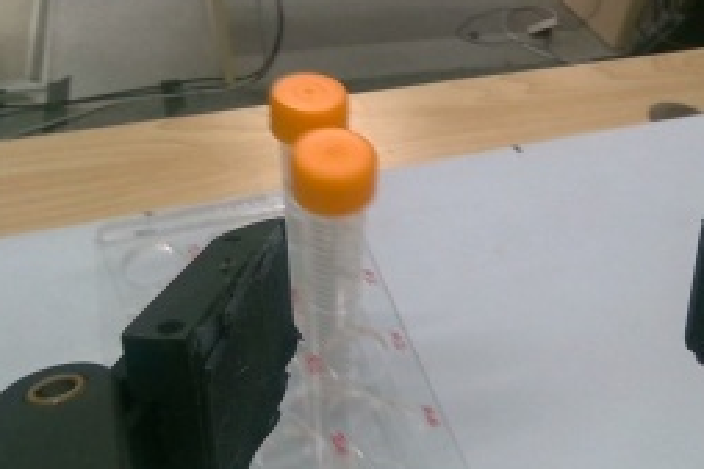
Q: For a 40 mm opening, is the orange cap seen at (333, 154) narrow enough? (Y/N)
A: Y
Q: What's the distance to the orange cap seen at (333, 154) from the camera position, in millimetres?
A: 142 mm
